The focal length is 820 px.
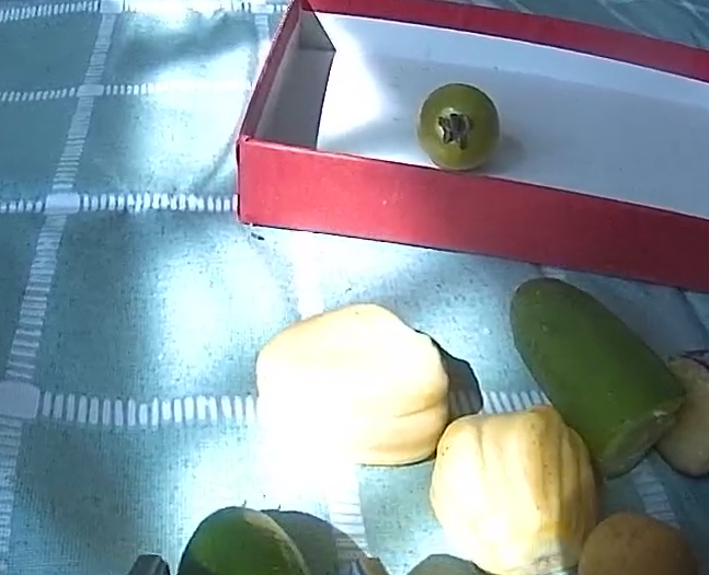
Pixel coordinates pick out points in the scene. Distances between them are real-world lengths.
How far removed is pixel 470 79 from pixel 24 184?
0.23m

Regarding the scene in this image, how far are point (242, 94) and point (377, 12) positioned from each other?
3.86 inches

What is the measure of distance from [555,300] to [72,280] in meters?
0.15

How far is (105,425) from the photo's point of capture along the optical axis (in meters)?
0.22

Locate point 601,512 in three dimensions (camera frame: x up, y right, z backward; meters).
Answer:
(-0.061, 0.070, -0.214)

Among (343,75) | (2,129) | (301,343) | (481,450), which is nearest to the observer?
(481,450)

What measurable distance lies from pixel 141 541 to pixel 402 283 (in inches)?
5.26

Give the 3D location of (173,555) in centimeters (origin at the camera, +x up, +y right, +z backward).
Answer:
(-6.4, -4.3, -18.5)

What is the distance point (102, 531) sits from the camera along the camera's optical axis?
186 mm

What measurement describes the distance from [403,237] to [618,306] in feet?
0.27

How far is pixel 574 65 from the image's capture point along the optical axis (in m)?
0.43

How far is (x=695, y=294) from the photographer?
30.0cm

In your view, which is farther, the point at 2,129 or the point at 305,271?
the point at 2,129

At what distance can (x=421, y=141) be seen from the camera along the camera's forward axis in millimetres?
334

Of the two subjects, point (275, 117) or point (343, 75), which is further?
point (343, 75)

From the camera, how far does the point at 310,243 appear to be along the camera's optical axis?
0.960ft

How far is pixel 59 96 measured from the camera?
14.58 inches

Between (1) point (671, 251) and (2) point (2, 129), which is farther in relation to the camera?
(2) point (2, 129)

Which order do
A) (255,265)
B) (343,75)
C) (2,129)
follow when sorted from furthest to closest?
(343,75), (2,129), (255,265)

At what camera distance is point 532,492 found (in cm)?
18.9

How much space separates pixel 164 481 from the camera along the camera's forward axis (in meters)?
0.20

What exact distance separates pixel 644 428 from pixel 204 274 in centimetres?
14.9

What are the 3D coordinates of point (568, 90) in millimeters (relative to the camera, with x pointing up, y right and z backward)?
(108, 116, -424)
